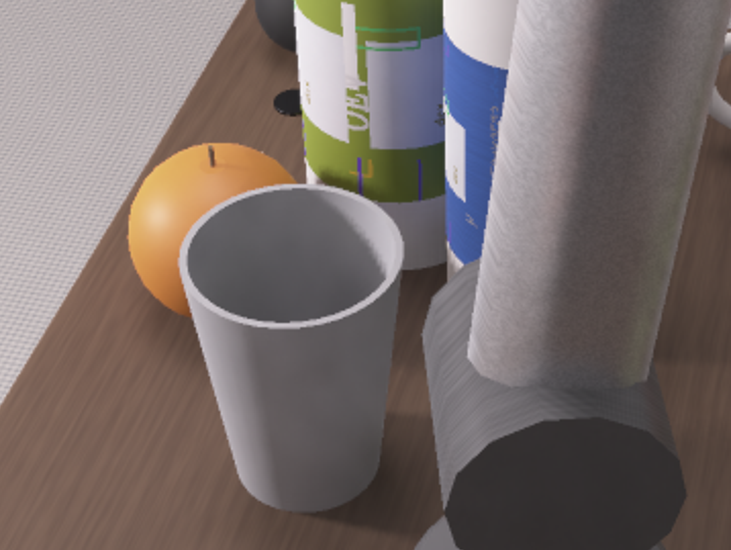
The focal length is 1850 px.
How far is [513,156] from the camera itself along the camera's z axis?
0.531 meters

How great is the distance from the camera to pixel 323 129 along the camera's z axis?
2.711 feet

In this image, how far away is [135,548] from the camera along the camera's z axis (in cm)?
73.8

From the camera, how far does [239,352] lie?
26.91 inches

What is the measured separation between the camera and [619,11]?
48.1cm

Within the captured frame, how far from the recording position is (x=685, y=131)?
0.514 m

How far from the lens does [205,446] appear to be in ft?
2.556
